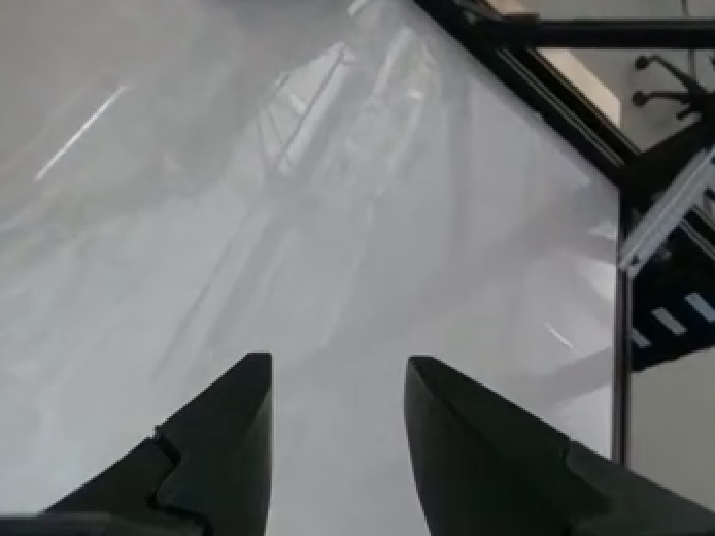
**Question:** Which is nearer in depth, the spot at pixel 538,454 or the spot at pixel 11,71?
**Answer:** spot at pixel 538,454

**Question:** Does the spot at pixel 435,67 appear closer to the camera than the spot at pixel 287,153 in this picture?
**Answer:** no

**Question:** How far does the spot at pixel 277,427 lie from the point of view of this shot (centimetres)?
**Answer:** 35

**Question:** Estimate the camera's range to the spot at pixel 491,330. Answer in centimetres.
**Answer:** 49

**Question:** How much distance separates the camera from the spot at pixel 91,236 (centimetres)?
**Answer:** 32

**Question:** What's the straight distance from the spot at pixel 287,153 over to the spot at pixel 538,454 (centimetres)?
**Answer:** 38

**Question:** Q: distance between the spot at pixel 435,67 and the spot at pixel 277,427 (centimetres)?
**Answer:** 38

